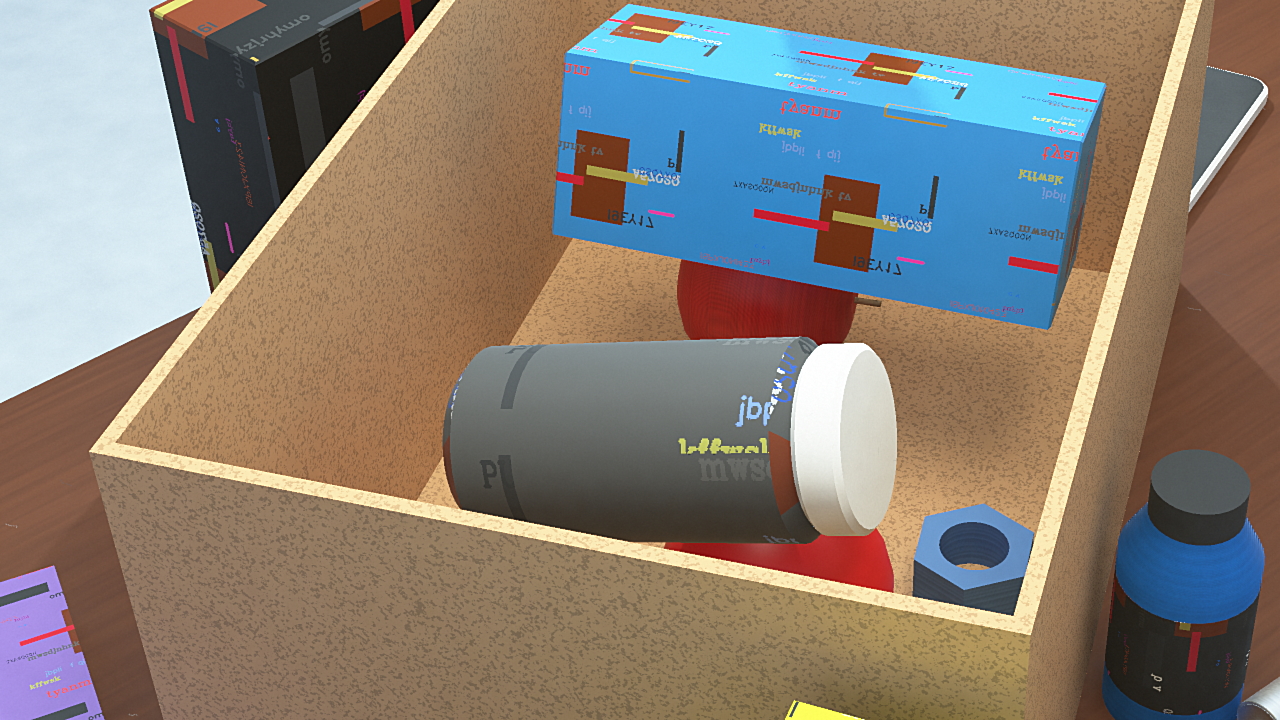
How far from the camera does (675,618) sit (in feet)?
1.887

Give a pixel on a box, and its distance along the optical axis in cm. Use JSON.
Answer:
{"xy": [827, 161], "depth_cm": 75.6}

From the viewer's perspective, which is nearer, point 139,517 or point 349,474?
point 139,517

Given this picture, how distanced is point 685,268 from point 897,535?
13.2 cm

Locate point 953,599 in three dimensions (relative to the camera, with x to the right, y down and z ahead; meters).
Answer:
(0.108, 0.082, 0.763)

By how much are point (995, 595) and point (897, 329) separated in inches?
6.65

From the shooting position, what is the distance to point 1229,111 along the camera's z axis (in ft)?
3.291

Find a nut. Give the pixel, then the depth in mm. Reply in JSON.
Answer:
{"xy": [972, 545], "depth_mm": 789}

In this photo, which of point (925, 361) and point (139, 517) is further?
point (925, 361)

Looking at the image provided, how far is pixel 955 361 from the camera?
883 mm

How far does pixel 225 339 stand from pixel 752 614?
19.7 cm

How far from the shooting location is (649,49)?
2.561ft

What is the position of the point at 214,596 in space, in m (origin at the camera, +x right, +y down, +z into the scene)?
(-0.121, 0.067, 0.632)

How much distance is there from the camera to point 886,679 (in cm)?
56.4

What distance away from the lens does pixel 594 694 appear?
1.984ft

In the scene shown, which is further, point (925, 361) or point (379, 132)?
point (925, 361)

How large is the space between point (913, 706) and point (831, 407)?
102mm

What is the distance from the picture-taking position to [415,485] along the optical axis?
32.78 inches

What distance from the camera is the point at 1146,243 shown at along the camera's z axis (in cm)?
69.9
